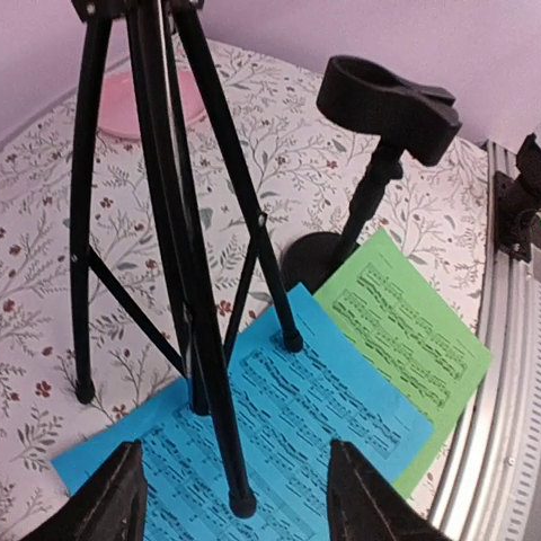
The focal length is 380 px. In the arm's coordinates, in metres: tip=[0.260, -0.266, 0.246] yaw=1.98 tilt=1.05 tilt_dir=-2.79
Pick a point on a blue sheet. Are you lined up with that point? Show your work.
Blue sheet: at (317, 395)
Spot straight below the gripper: (209, 486)
Gap right in the picture: about 0.099 m
Gap up in the picture: about 0.083 m
Picture right, in the arm's axes = (cos(yaw), sin(yaw)) = (cos(1.98), sin(1.98)) = (-0.398, 0.917)
Picture up, in the arm's axes = (-sin(yaw), cos(yaw)) = (-0.917, -0.398)
Move = gap right * picture right + gap up * picture up = 0.099 * (-0.398, 0.917) + 0.083 * (-0.917, -0.398) = (-0.116, 0.058) m
Target = tip + move = (0.260, -0.266) + (-0.116, 0.058) = (0.144, -0.208) m
Distance to move = sqrt((-0.116)^2 + 0.058^2) = 0.130 m
Lined up (within 0.02 m)? 0.130 >= 0.02, so no
